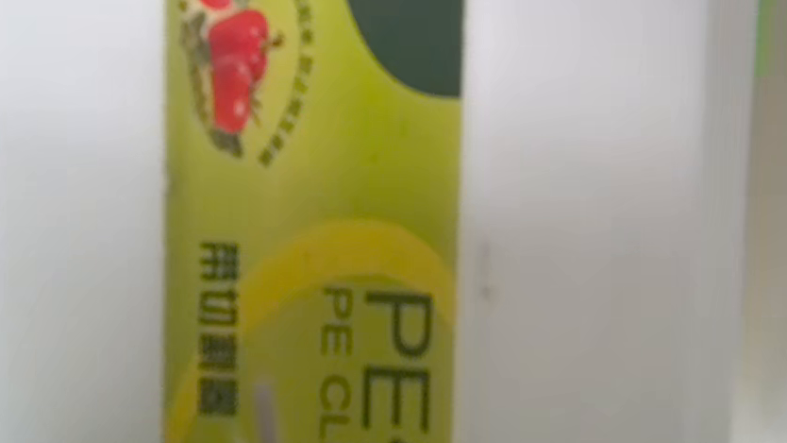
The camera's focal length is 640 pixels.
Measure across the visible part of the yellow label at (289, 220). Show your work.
True size ≈ 2.9 cm
Edges: (167, 218), (456, 223)
Size in pixels = √((456 − 167)² + (223 − 218)²) = 289 px
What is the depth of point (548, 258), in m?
0.06
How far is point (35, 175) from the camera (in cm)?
6.4
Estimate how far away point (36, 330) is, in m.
0.07
